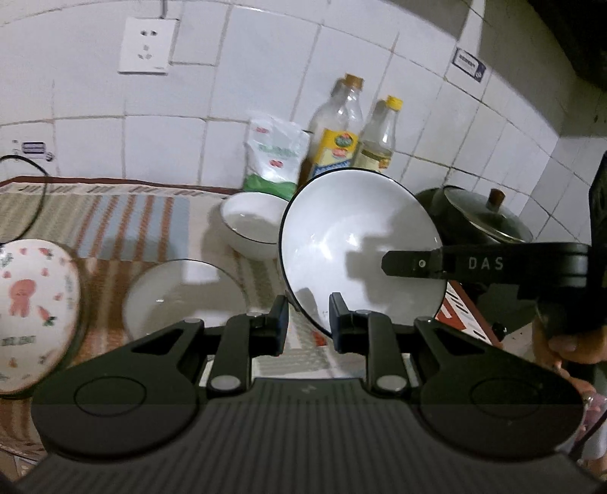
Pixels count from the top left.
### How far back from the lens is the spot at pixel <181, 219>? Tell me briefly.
41.6 cm.

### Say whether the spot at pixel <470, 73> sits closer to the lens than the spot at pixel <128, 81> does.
no

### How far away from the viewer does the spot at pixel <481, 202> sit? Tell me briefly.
The depth is 56.5 cm.

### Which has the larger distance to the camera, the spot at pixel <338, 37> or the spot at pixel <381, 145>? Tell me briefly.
The spot at pixel <381, 145>, by depth.

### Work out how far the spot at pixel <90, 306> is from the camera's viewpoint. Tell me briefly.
That's 24.8 cm.

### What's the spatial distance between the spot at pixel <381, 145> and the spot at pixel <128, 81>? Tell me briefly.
Approximately 47.2 cm.

